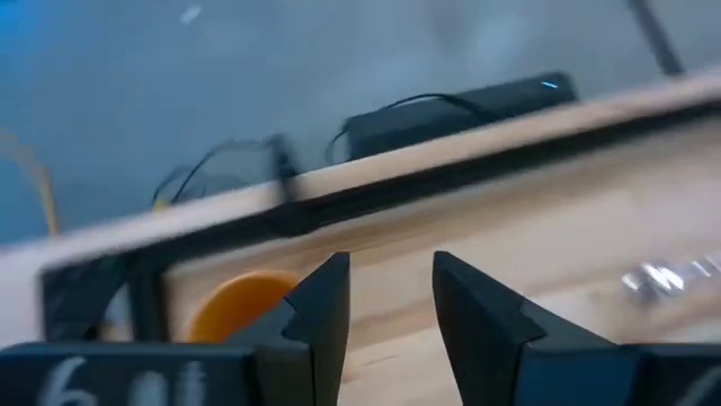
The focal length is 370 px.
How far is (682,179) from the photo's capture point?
300mm

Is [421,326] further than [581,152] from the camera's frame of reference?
No

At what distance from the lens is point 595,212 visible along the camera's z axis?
294 millimetres

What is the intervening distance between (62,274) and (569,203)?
1.294 feet

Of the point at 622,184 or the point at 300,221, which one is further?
the point at 622,184

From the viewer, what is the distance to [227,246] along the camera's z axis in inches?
11.23

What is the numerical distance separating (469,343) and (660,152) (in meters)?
0.331

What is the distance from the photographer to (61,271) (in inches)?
10.47

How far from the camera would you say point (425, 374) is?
26.8cm

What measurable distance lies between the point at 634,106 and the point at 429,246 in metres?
0.208

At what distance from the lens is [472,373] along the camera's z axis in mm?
79

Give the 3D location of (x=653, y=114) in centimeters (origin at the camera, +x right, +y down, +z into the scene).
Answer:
(24.2, -7.6, 30.0)

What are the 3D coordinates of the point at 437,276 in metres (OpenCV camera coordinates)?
(0.021, 0.020, 0.101)

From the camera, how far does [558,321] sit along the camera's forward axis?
65 mm

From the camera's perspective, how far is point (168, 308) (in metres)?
0.277

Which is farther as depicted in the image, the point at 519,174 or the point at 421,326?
the point at 519,174

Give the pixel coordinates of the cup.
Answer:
[231, 310]

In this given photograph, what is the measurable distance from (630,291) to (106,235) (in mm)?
410
